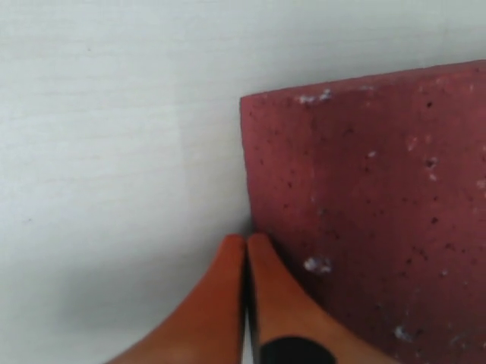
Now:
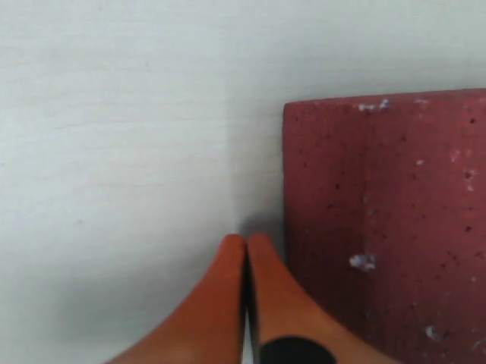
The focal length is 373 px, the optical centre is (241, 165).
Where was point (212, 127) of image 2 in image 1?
[161, 118]
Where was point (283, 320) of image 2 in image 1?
on the gripper
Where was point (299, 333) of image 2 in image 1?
on the gripper
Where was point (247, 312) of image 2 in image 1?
on the gripper
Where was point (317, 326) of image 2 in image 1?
on the gripper
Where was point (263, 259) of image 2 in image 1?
on the gripper
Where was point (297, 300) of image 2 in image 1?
on the gripper
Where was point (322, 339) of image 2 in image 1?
on the gripper
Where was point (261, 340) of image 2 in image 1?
on the gripper
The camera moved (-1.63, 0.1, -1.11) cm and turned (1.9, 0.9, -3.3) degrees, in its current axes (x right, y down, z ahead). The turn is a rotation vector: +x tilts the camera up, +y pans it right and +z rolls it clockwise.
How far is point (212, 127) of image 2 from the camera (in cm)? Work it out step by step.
Match in image 1: (161, 118)
Lens distortion: small
Corrected for the turn = (161, 118) rotated by (-1.9, -0.9, 3.3) degrees = (158, 126)
Shift in x = 158 − 212 = -54 px
Pixels from centre = 158 − 241 = -83 px
Depth = (focal length × move right − pixels from centre × move ahead) / shift = (373 × (-1.63) − (-83) × (-1.11)) / (-54) = (-607.99 − 92.13) / (-54) = -700.12 / (-54) = 13.0 cm
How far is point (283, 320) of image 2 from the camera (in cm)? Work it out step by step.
Match in image 1: it moves with the camera, so can't triangulate
Depth by eye ≈ 7.1 cm
